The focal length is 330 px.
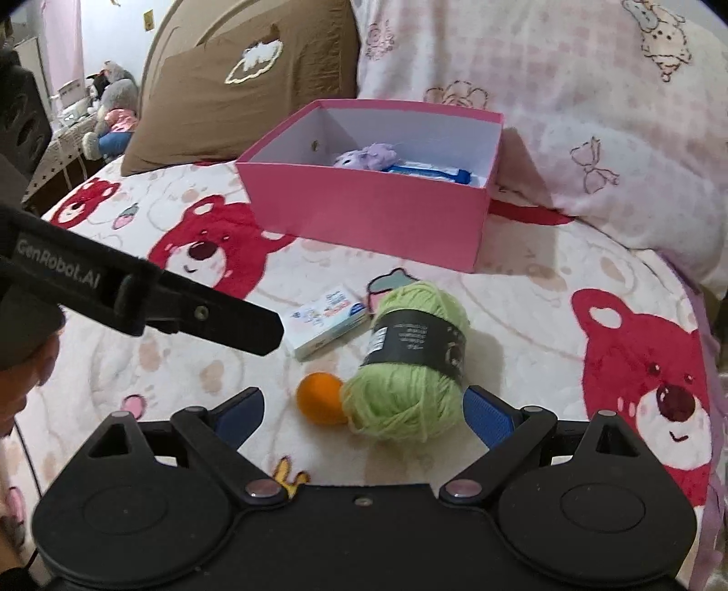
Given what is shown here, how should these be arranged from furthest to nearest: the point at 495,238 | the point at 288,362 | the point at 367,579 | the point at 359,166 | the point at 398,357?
the point at 359,166, the point at 495,238, the point at 288,362, the point at 398,357, the point at 367,579

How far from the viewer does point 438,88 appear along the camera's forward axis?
0.395 meters

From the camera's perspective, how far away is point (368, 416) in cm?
20.5

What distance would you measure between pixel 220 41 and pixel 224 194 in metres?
0.454

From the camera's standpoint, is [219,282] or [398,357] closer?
[398,357]

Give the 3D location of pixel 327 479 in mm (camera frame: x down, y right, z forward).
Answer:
(119, -25, 225)

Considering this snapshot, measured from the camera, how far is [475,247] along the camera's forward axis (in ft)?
1.017

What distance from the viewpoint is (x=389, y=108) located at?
41.3cm

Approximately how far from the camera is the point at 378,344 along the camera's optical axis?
22.5cm

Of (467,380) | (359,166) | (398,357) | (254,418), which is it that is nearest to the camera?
(254,418)

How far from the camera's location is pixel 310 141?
0.468 m

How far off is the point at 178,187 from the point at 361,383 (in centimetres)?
58.0

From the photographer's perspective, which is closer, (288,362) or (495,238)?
(288,362)

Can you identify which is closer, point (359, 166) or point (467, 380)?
point (467, 380)

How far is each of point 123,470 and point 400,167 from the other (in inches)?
18.04

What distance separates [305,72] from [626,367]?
2.001 feet

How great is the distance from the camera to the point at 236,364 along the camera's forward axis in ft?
0.983

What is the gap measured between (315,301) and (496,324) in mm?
169

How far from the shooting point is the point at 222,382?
288 mm

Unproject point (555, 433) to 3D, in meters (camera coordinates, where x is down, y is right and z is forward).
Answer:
(0.033, 0.054, 0.080)

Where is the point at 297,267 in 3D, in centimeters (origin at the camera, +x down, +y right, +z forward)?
(-5.4, -7.4, 37.7)

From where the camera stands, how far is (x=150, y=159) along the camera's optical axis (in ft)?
2.029

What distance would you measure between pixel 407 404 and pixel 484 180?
0.374 meters
